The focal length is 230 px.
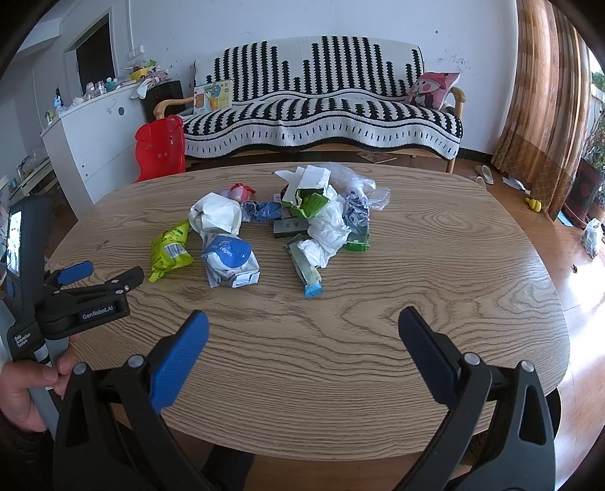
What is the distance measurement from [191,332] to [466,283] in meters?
0.310

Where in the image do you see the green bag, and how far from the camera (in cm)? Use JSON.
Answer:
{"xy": [168, 251], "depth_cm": 27.3}

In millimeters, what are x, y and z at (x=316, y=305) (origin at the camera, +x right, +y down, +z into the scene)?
(14, 64, 251)

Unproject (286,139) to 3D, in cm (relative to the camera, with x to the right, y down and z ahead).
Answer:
(-7.6, -48.6, 96.7)

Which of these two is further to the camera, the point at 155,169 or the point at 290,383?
the point at 155,169

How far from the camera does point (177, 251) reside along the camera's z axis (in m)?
0.276

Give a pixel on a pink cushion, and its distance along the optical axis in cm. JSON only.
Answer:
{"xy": [433, 89], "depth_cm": 85.6}

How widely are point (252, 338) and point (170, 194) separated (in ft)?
1.383

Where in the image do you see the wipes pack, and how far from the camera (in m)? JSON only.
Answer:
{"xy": [231, 261], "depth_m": 0.256}

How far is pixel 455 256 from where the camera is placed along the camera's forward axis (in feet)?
0.932

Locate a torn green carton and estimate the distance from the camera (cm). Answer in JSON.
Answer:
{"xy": [308, 196], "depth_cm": 29.1}

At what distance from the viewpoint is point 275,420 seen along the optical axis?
0.163 m

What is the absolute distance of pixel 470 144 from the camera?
1.530 m

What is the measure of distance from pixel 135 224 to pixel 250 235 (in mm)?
285

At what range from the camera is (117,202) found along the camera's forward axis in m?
0.498

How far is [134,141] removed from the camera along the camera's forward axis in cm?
123.7

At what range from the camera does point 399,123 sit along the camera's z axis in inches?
34.48

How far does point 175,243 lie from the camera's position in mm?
277

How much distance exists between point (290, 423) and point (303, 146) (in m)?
1.038

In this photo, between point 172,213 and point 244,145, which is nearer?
point 172,213

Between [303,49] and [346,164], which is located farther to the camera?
[303,49]
